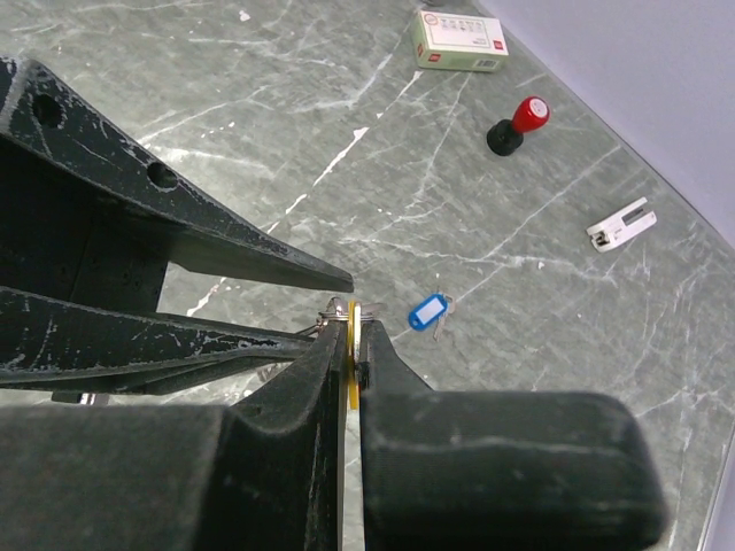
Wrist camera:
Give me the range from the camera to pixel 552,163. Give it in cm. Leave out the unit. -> 58.6
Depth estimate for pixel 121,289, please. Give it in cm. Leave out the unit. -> 15.2
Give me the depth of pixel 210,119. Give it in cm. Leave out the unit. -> 44.5
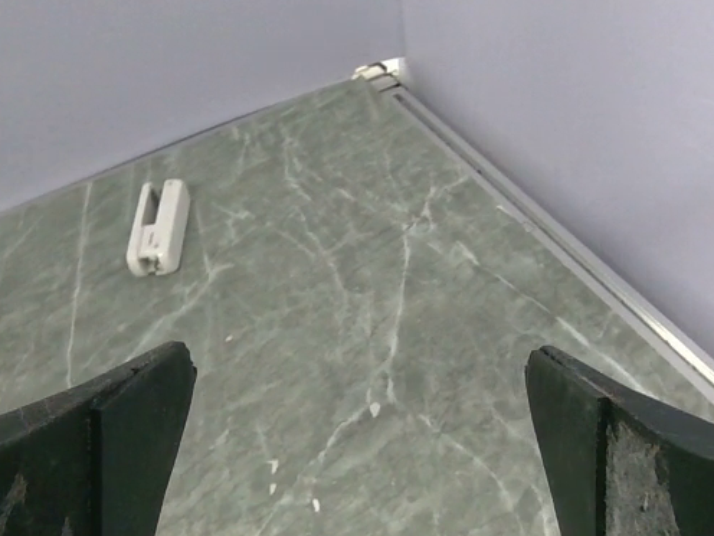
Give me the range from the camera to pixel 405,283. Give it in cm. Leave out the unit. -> 46.3
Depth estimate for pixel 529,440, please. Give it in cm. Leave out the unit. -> 36.3
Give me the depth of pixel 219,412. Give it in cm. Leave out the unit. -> 40.6
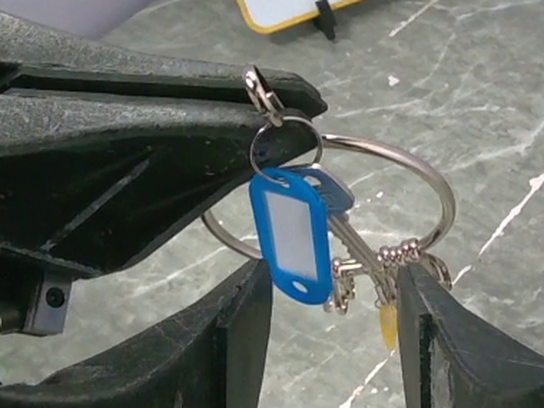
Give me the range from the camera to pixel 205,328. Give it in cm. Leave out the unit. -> 9.5
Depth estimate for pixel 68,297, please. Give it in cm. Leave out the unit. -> 17.7
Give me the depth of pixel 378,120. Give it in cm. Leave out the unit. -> 52.9
